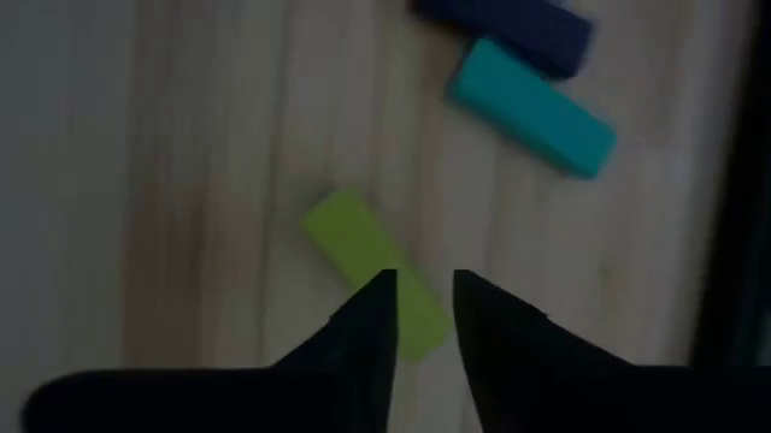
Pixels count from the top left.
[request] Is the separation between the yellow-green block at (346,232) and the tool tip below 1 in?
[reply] nope
